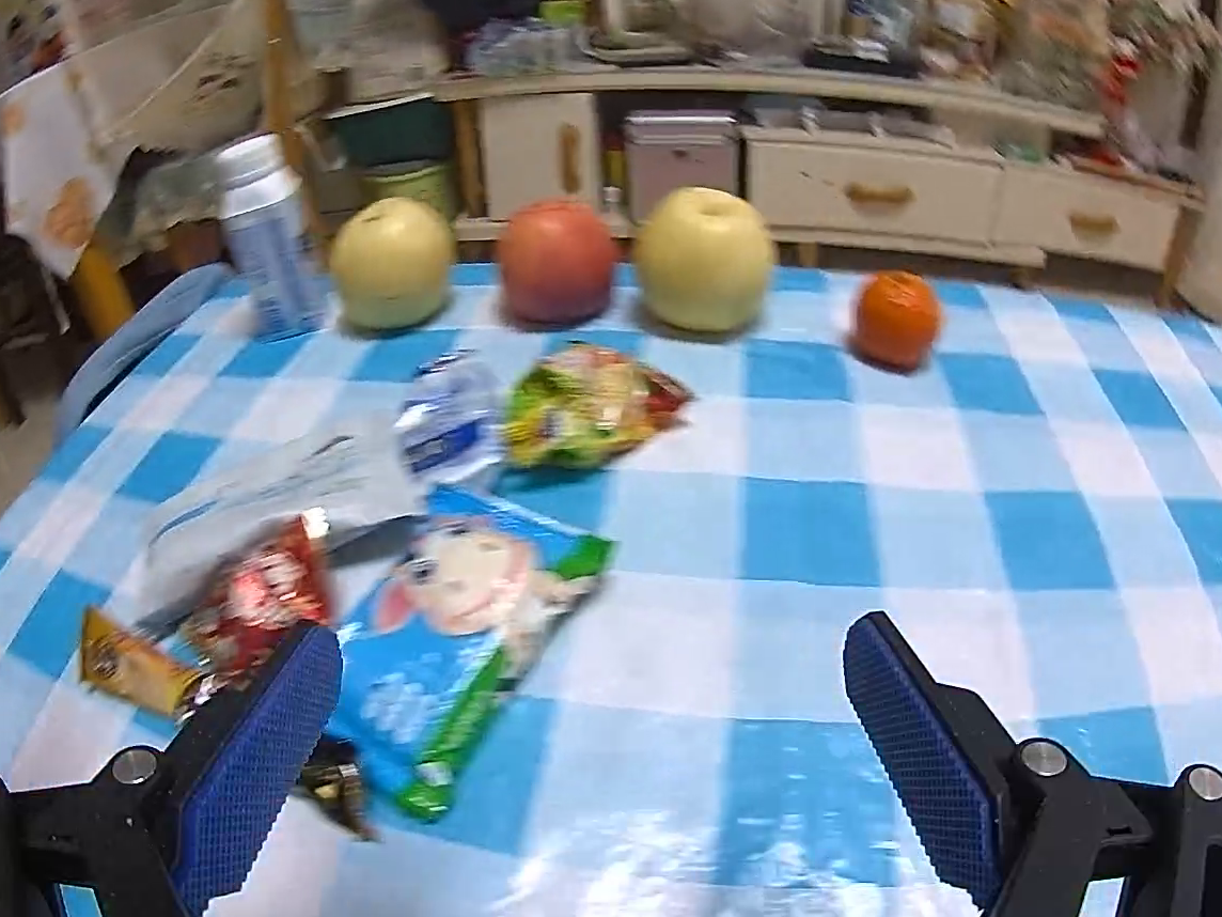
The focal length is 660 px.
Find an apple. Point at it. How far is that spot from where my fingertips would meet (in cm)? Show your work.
Where the fingertips would meet: pixel (603, 626), depth: about 12.9 cm
Apple: pixel (702, 250), depth: about 33.0 cm
Forward = object depth - fingertip depth = 33.0 - 12.9 = 20.1 cm
Right of the fingertips: about 5.3 cm
Down from the fingertips: about -13.8 cm
Distance = sqrt(forward^2 + right^2 + down^2) = sqrt(20.1^2 + 5.3^2 + (-13.8)^2) = 25.0 cm
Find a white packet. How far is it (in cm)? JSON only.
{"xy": [346, 472], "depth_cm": 26.4}
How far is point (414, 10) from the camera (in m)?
1.23
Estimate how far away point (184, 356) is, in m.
0.41
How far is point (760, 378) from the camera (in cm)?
33.1
